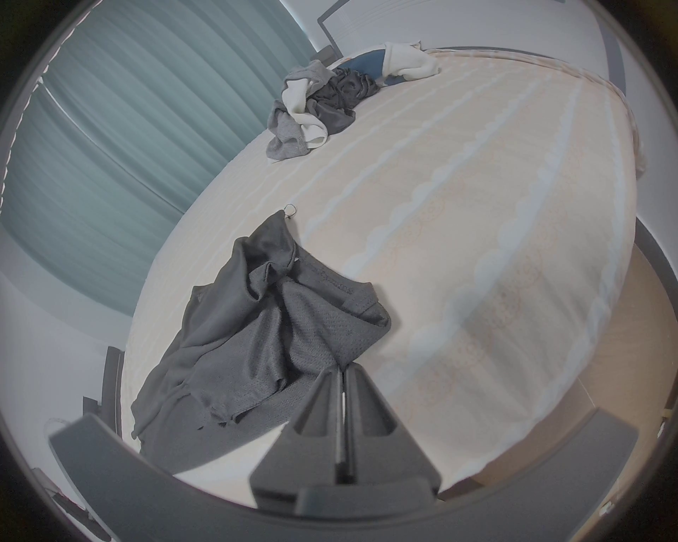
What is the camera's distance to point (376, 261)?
0.434 feet

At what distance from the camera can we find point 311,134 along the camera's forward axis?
285 mm

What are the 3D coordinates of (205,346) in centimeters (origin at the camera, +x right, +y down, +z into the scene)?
(-13.8, 7.7, 15.6)

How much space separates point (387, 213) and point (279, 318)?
0.12 metres

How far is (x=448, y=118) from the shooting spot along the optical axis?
0.17m

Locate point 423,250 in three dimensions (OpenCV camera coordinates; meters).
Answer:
(0.058, -0.015, 0.118)

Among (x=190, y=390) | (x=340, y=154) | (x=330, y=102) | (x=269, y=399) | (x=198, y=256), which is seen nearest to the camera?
(x=269, y=399)

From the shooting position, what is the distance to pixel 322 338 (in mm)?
112

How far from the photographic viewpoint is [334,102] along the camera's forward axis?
0.29 metres

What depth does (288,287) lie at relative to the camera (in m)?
0.14

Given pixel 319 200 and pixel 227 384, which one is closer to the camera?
pixel 227 384

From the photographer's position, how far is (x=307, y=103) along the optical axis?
10.36 inches

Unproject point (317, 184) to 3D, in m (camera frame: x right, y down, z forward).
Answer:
(-0.027, -0.114, 0.226)

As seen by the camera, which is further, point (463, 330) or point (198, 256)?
point (198, 256)

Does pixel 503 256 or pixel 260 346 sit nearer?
pixel 503 256

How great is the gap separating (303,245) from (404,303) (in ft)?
0.37

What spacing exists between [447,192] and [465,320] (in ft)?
0.33

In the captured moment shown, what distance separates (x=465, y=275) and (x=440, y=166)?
4.40 inches

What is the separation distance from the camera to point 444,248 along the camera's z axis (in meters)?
0.11

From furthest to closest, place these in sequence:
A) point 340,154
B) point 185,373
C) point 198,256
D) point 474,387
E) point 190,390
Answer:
point 198,256, point 340,154, point 185,373, point 190,390, point 474,387

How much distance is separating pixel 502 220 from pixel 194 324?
0.31m

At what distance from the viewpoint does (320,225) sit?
0.600 feet

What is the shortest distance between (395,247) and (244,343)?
0.14 m
